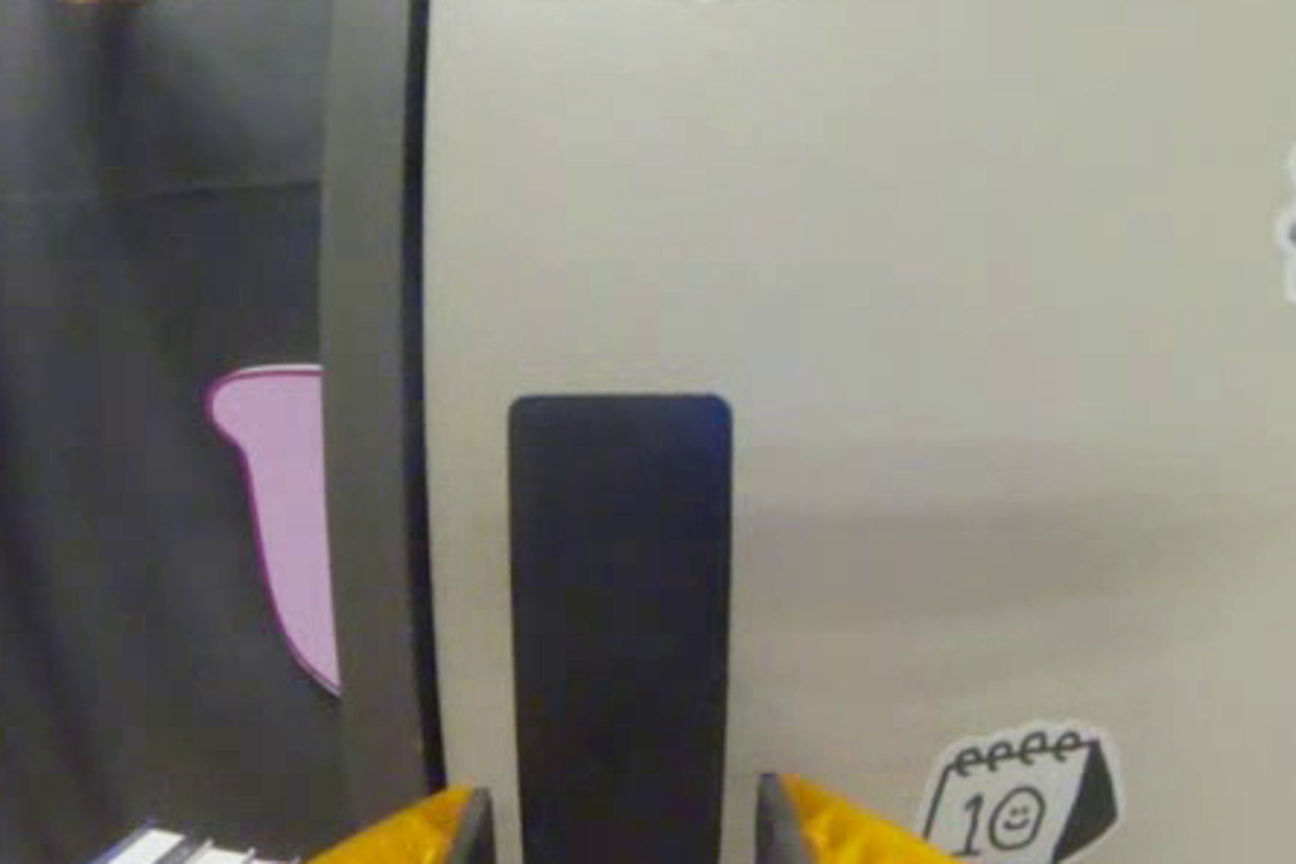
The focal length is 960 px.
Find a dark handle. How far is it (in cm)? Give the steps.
Position in the image: (620, 725)
Edges: (515, 738), (725, 738)
Apparent size = 725 - 515 = 210 px
Physical size ≈ 3.4 cm
Distance = focal length * physical size / apparent size = 960 * 3.4 / 210 = 15.5 cm
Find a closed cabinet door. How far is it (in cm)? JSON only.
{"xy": [1081, 494], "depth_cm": 15.0}
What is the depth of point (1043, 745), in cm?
15.2
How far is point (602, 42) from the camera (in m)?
0.148
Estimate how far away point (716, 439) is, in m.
0.147
